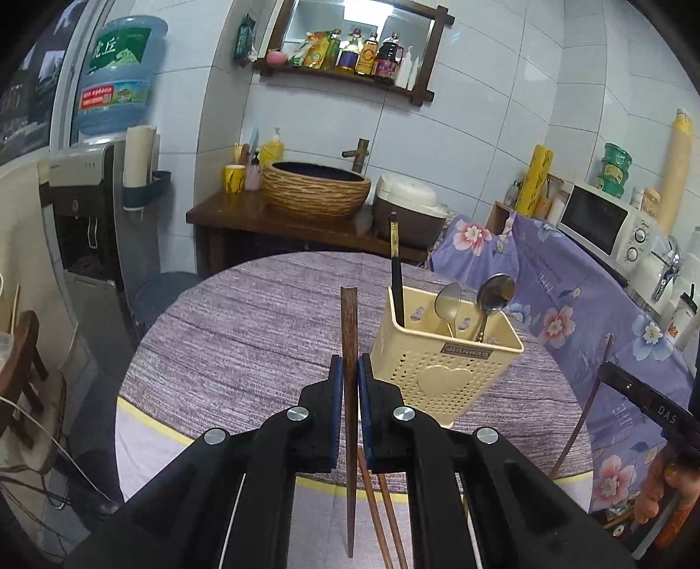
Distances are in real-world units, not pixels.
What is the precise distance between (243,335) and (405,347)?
24.9 cm

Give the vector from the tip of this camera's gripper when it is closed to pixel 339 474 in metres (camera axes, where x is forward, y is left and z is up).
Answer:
(0.103, 0.012, -0.153)

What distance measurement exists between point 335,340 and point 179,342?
0.767 feet

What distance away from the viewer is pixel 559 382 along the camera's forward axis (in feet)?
1.35

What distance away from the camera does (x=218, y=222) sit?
73.4 centimetres

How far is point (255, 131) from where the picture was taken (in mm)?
953

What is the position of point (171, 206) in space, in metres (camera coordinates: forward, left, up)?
(0.743, 0.620, 0.301)

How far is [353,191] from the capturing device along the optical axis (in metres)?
0.79

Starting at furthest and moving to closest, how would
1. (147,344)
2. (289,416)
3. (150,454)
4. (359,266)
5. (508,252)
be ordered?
(508,252), (359,266), (147,344), (150,454), (289,416)

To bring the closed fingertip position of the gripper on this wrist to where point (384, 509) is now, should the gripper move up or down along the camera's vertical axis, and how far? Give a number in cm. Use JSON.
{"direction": "down", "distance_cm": 18.3}

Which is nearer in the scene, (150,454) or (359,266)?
(150,454)

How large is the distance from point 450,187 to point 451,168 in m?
0.10

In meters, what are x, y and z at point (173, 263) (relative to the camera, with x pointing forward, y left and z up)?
(0.862, 0.679, 0.115)

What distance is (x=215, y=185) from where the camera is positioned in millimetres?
876

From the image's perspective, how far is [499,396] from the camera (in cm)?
36.4

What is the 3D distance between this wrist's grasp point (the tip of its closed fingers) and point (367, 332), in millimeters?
306

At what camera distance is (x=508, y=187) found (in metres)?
1.16

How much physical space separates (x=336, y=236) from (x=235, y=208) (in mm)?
358

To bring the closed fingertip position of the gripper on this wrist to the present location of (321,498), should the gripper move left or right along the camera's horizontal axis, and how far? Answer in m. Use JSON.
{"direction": "left", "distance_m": 0.029}

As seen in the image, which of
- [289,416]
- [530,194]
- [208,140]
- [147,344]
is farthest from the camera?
[530,194]

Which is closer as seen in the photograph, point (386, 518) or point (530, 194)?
point (386, 518)

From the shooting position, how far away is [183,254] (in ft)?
2.78

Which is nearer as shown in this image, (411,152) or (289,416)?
(289,416)

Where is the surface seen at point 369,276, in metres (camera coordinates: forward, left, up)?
(0.587, -0.039, 0.037)

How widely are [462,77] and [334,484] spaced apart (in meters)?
1.44

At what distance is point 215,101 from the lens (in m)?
0.64

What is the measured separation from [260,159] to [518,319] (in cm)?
121.7
